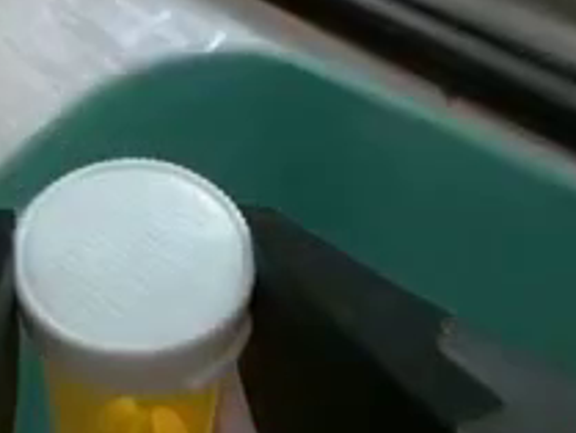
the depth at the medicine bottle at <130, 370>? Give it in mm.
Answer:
~90 mm
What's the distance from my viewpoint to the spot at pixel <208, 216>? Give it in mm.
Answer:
~98 mm
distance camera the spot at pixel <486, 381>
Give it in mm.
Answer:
~74 mm
